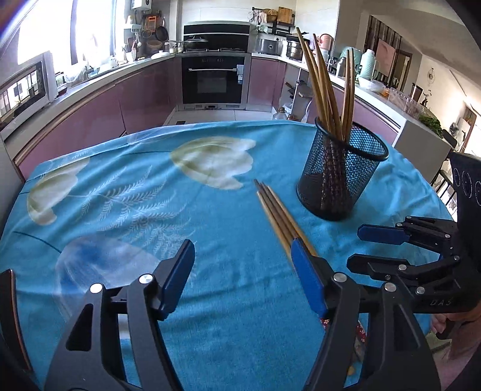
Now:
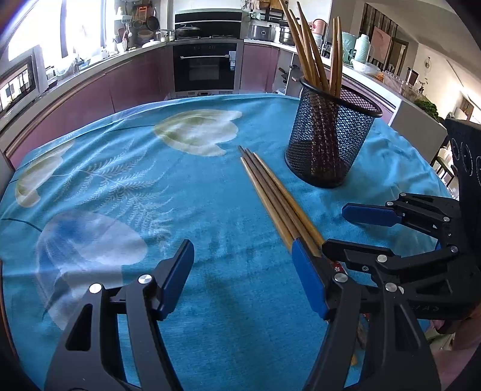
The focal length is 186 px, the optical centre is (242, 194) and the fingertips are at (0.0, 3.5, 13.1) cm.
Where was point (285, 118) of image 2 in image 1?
[295, 148]
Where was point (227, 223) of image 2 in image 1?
[246, 255]
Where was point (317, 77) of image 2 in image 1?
[330, 115]
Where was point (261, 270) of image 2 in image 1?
[276, 297]
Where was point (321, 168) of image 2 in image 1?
[330, 203]
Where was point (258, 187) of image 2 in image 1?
[273, 221]
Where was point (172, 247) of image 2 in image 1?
[198, 277]
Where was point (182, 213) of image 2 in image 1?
[204, 245]
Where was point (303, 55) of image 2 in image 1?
[317, 89]
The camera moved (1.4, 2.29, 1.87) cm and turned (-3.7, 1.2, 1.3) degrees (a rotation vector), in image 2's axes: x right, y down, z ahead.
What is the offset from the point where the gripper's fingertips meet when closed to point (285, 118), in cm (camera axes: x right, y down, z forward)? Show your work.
In image 1: (295, 148)
Lens distortion: too large to triangulate
Depth by eye ~ 28.5 cm
Right of the camera ~ 7.1 cm
Down from the camera ~ -12.6 cm
Offset = (right, down, depth) - fingertips = (7.1, -12.6, 28.5) - (0.0, 3.5, 13.1) = (7.1, -16.1, 15.4) cm
Between the fingers? no
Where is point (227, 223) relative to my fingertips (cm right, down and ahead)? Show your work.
In image 1: (246, 255)
Lens distortion: too large to triangulate
Depth by eye ~ 15.3 cm
Right of the camera = (x - centre x) * depth / focal length = (227 - 242) * 15.3 / 186 = -1.2 cm
Down from the camera = (y - centre y) * depth / focal length = (223 - 194) * 15.3 / 186 = 2.4 cm
Offset = (right, down, depth) - fingertips = (-1.2, 2.4, 15.3) - (0.0, 3.5, 13.1) = (-1.2, -1.1, 2.2) cm
Between the fingers? no
